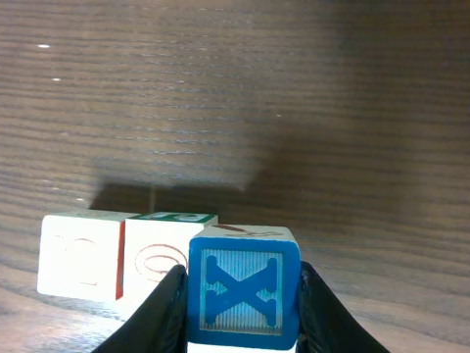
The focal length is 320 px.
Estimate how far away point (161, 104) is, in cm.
14.4
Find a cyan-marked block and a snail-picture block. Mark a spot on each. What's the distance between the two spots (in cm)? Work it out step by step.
Cyan-marked block: pixel (244, 256), depth: about 8.4 cm
Snail-picture block: pixel (83, 234), depth: about 11.5 cm
Difference across the image: about 5.7 cm
Depth difference = 11.5 - 8.4 = 3.1 cm
Distance = sqrt(difference across the image^2 + depth difference^2) = sqrt(5.7^2 + 3.1^2) = 6.5 cm
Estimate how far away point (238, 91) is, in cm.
14.1
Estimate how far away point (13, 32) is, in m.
0.153
